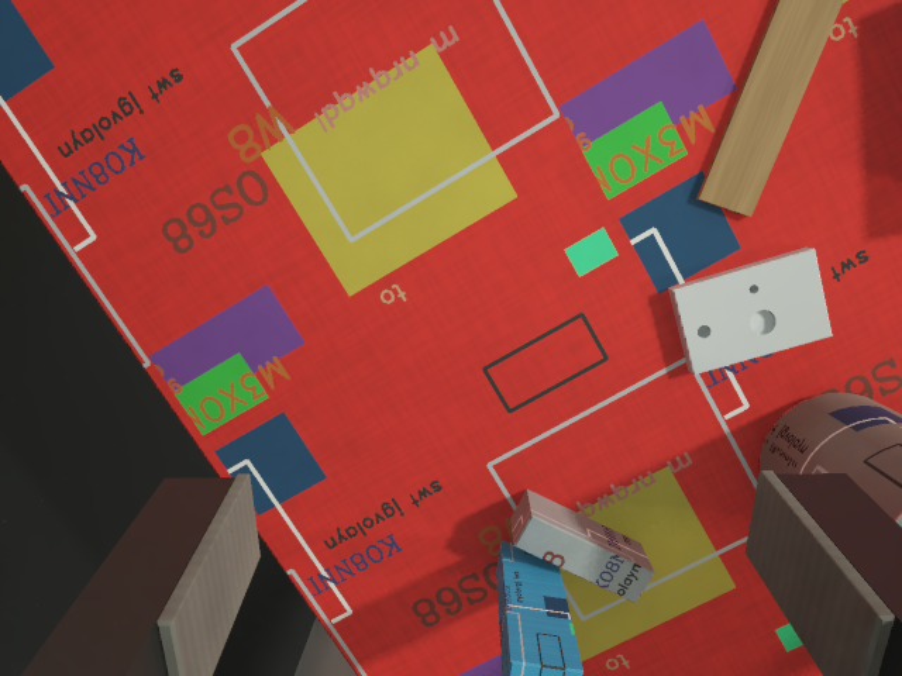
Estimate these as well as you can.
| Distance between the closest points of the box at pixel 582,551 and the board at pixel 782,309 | 9.4 cm |
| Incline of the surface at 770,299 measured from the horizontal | 0° |
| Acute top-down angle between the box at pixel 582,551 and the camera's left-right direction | 26° |
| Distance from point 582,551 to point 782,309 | 15.3 cm |
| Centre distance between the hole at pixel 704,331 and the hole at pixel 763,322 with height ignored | 2.8 cm |
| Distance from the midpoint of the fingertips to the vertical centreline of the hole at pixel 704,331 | 10.7 cm |
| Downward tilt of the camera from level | 78° |
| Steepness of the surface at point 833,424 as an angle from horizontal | 90° |
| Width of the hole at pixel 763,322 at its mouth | 1.2 cm |
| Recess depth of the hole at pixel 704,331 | 0.5 cm |
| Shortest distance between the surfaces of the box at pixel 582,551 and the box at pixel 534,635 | 0.5 cm |
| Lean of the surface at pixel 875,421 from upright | 0° |
